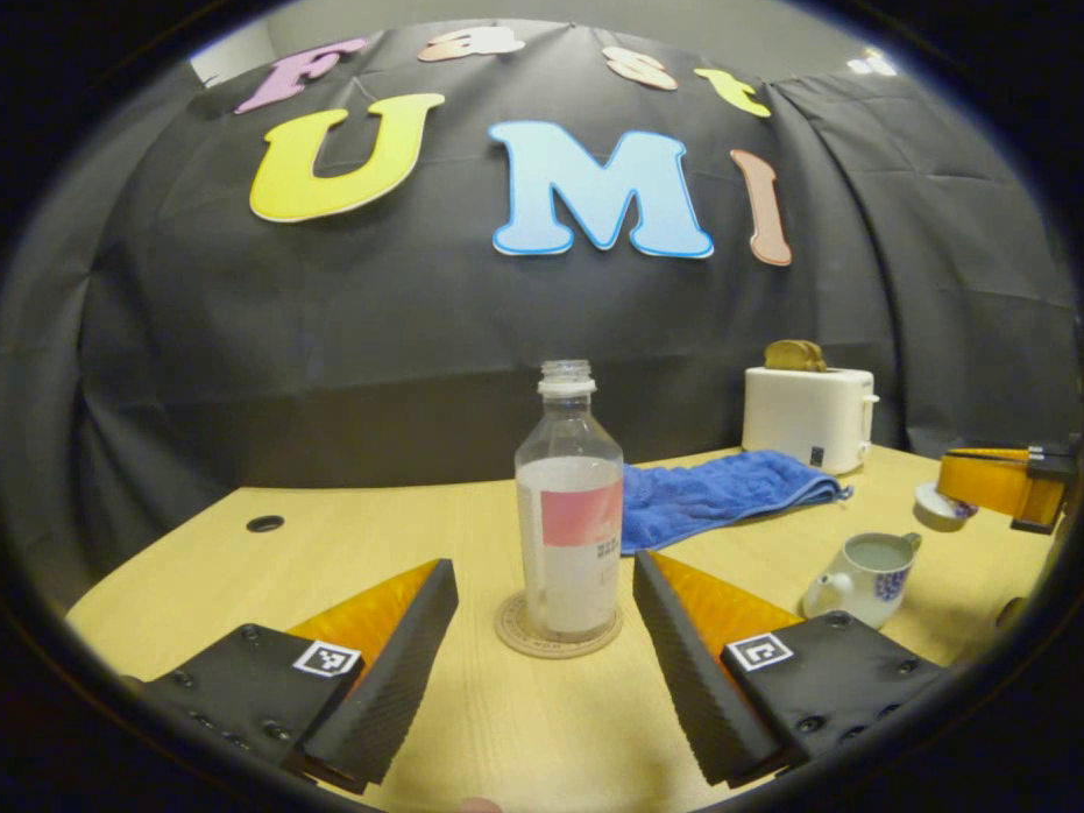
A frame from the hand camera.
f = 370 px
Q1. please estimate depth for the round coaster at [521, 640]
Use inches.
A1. 8.6 in

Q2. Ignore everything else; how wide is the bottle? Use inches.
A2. 2.2 in

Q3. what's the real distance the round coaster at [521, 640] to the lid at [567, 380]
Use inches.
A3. 8.4 in

